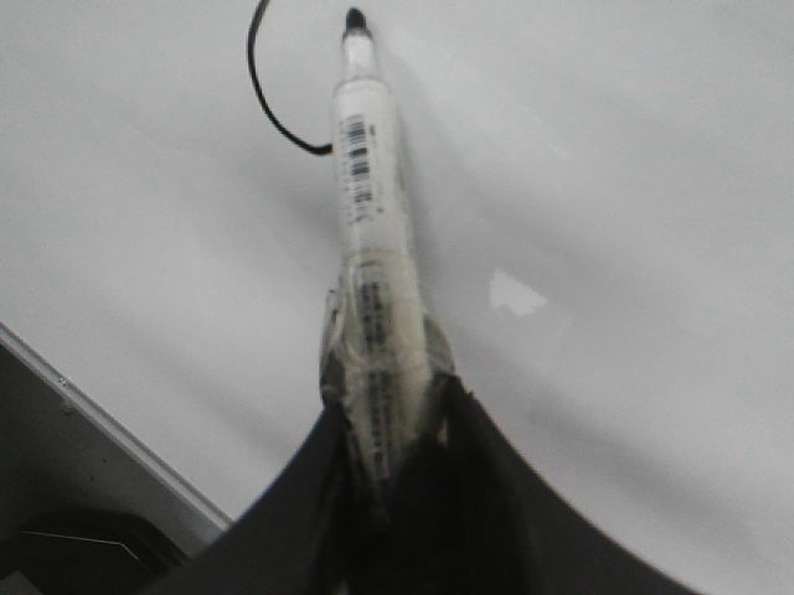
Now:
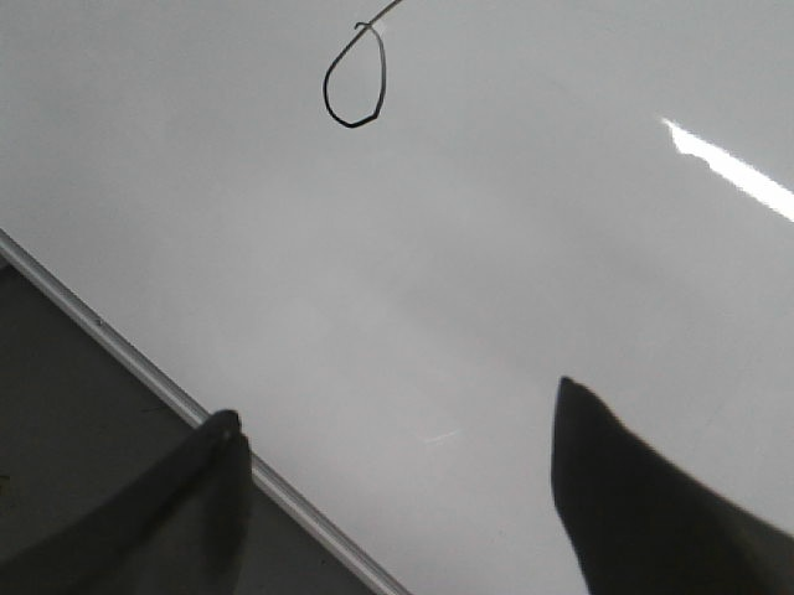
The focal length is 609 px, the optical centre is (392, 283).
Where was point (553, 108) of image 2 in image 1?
[778, 141]
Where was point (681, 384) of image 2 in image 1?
out of view
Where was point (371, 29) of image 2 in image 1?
out of view
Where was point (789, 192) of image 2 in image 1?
out of view
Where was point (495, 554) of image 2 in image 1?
out of view
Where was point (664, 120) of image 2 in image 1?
out of view
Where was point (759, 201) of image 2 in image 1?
out of view
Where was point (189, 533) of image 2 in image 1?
on the gripper
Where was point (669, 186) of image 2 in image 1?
out of view
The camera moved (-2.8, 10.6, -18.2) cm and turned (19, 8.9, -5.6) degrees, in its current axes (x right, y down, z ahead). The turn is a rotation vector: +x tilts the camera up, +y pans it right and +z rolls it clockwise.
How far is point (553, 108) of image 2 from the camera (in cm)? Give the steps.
In image 1: (778, 141)
Lens distortion: small
Without the rotation = (778, 141) rotated by (-19, -8.9, 5.6) degrees = (654, 379)
Shift in y = 379 - 108 = 271 px
Pixels from centre = 379 - 283 = 96 px
Depth = (focal length × move down - pixels from centre × move ahead) / shift = (609 × 10.6 - 96 × (-18.2)) / 271 = (6455.4 - (-1747.2)) / 271 = 8202.6 / 271 = 30.3 cm
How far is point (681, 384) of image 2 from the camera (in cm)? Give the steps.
In image 1: out of view, so can't triangulate
Estimated depth ≈ 30.1 cm
